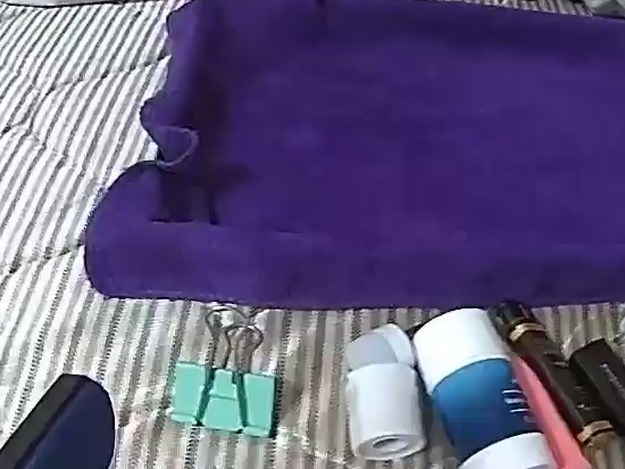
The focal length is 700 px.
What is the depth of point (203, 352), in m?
0.291
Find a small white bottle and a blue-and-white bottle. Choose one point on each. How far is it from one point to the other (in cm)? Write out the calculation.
Small white bottle: at (382, 398), depth ≈ 26.1 cm
Blue-and-white bottle: at (494, 404), depth ≈ 25.5 cm
Gap in the image plane ≈ 4.3 cm
Depth gap = 26.1 - 25.5 = 0.6 cm
Distance = sqrt(gap in the image plane^2 + depth gap^2) = sqrt(4.3^2 + 0.6^2) = 4.3 cm
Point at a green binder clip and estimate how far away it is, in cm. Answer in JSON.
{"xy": [223, 393], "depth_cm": 26.4}
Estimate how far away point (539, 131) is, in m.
0.419
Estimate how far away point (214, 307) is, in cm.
30.9
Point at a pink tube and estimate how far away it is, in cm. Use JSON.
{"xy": [560, 434], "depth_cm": 27.2}
